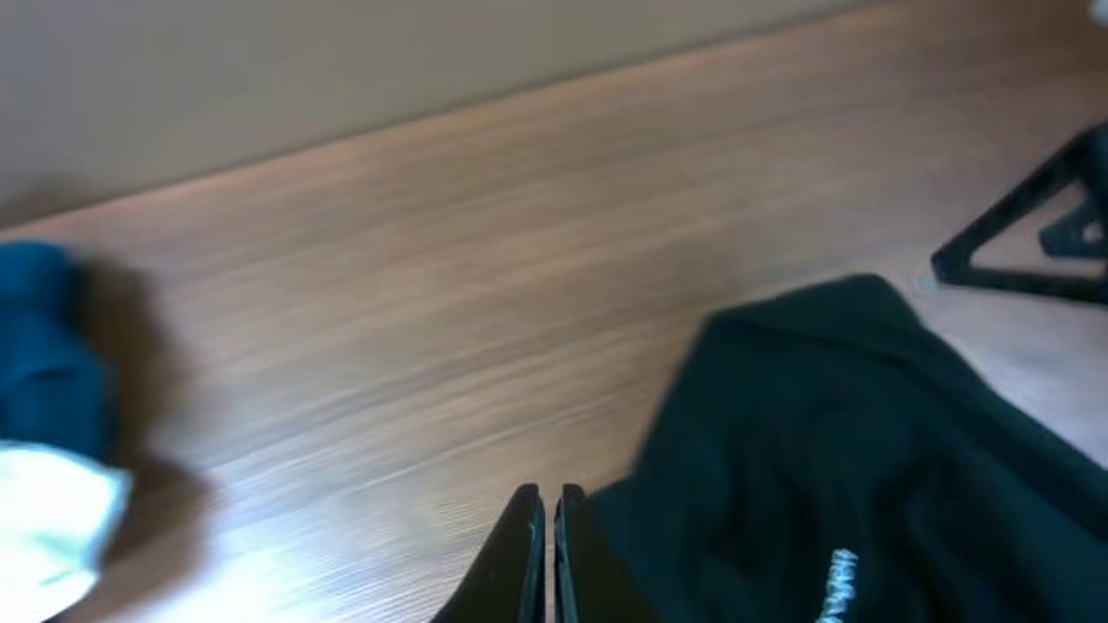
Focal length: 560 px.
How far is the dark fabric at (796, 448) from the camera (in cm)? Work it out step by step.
Physical size ≈ 23.5 cm
Endpoints: (645, 448), (1076, 450)
Size in the image = √((1076 - 645)² + (450 - 448)²) = 431 px
Depth = focal length × physical size / size in the image = 560 × 23.5 / 431 = 30.5 cm
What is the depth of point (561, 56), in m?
0.453
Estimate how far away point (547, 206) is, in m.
0.417
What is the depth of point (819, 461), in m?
0.312
